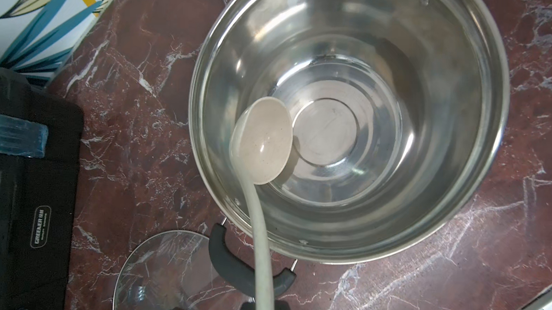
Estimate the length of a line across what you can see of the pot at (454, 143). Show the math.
Real size ≈ 25.8 cm
Edges: (188, 117), (507, 117)
Size in the image = 507 - 188 = 319 px
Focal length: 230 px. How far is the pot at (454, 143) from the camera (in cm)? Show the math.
Depth = focal length × real size / size in the image = 230 × 25.8 / 319 = 18.6 cm
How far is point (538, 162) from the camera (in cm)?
25.9
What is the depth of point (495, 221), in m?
0.266
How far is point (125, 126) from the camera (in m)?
0.395
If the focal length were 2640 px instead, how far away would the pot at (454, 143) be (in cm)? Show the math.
Depth = focal length × real size / size in the image = 2640 × 25.8 / 319 = 213.5 cm
